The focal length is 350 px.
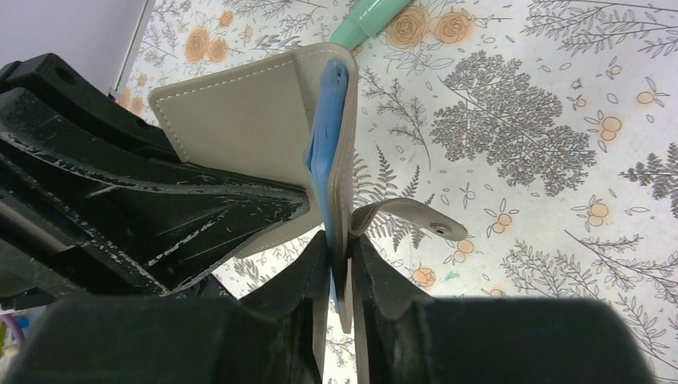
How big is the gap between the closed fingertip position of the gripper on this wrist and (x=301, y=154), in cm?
4.5

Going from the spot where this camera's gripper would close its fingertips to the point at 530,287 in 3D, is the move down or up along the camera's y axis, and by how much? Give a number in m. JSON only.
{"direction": "down", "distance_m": 0.050}

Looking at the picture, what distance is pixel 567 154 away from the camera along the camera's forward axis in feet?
0.816

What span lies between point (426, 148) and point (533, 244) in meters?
0.112

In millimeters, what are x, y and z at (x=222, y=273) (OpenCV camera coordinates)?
(-141, 91, 408)

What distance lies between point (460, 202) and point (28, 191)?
0.263 m

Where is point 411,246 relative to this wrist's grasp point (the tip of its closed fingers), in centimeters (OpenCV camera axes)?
(6.1, 2.6, 15.2)

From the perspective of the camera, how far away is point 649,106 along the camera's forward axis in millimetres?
227

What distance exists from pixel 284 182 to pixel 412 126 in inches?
6.63

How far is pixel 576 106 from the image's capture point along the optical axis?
246 millimetres

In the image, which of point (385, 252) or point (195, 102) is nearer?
point (195, 102)

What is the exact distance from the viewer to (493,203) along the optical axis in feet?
0.889

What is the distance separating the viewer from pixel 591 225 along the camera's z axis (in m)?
0.241

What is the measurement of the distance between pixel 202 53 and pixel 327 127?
392 millimetres

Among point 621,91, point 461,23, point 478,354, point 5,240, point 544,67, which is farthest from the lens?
point 461,23

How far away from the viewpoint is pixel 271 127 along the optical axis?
0.496 feet

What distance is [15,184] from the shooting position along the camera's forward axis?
0.360 feet

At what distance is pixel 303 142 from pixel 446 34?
20.2 centimetres

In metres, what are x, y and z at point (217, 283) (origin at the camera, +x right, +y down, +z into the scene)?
(-0.149, 0.104, 0.411)

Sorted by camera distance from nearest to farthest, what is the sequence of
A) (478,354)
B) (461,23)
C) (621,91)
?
(478,354) → (621,91) → (461,23)

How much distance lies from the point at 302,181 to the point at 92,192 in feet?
0.285

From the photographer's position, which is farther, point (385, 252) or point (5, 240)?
point (385, 252)

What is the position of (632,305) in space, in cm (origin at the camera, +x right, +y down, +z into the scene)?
(19.4, 7.3, 22.9)

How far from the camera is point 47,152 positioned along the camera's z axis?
0.353 ft

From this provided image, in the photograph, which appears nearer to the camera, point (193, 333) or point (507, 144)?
point (193, 333)

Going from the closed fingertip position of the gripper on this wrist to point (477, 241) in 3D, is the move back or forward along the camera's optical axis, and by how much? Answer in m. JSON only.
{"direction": "forward", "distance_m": 0.126}

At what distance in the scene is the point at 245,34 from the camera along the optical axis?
15.70 inches
